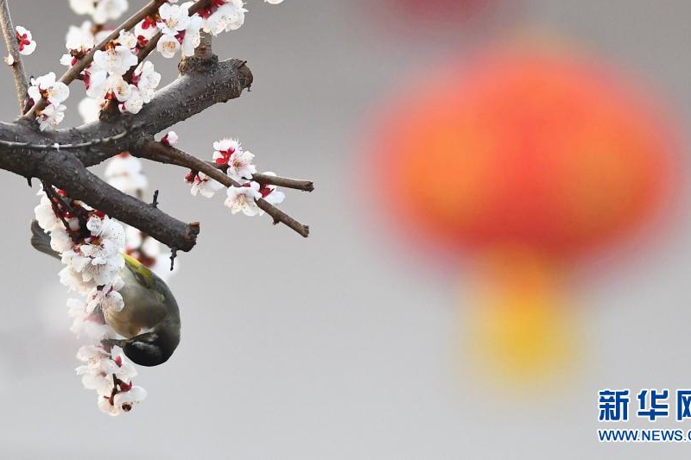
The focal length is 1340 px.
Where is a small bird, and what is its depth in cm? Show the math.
Pixel: (138, 310)
Opposite edges: (33, 220), (176, 348)
Size in the image = √((176 − 33)² + (348 − 220)²) = 192 px
Actual size ≈ 16.2 cm
Distance = focal length × actual size ÷ size in the image = 1340 × 16.2 ÷ 192 = 113.1 cm
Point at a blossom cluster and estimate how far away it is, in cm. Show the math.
Pixel: (97, 291)
Opposite edges: (62, 191), (119, 412)
Size in the image = √((119 − 62)² + (412 − 191)²) = 228 px
Actual size ≈ 18.5 cm
Distance = focal length × actual size ÷ size in the image = 1340 × 18.5 ÷ 228 = 108.7 cm
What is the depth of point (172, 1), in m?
1.045
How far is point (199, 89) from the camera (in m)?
1.147
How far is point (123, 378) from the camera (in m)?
1.152
